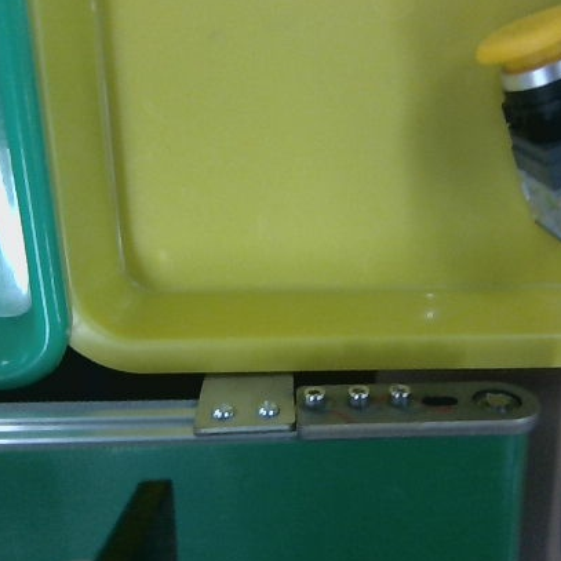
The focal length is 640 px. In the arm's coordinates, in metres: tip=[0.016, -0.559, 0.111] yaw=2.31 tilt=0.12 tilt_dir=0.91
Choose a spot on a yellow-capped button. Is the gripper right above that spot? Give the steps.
Yellow-capped button: at (554, 123)
Spot straight below the gripper: (349, 395)
Error right in the image ≈ 0.072 m
Error up in the image ≈ 0.087 m
Image right, in the arm's axes = (cos(yaw), sin(yaw)) = (cos(2.31), sin(2.31)) = (-0.674, 0.739)
Image up, in the arm's axes = (-sin(yaw), cos(yaw)) = (-0.739, -0.674)
Move = error right × image right + error up × image up = 0.072 × (-0.674, 0.739) + 0.087 × (-0.739, -0.674) = (-0.113, -0.005) m
Goal = tip + move = (0.016, -0.559) + (-0.113, -0.005) = (-0.097, -0.564) m
Distance to move = √((-0.113)² + (-0.005)²) = 0.113 m
Lined up (within 0.02 m)? 0.113 ≥ 0.02, so no
